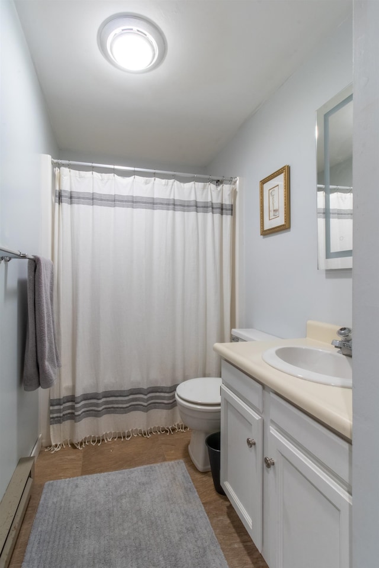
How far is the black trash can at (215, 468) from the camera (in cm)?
156.2
